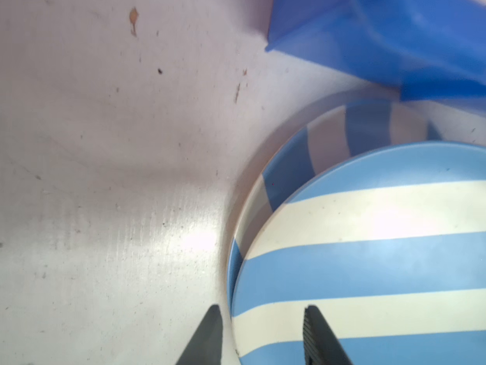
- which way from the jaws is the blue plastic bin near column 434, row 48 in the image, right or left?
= right
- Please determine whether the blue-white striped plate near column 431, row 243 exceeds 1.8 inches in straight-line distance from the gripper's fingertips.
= yep
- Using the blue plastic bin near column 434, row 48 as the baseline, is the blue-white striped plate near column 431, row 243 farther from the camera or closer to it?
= farther
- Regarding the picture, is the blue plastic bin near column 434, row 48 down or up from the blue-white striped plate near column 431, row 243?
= up
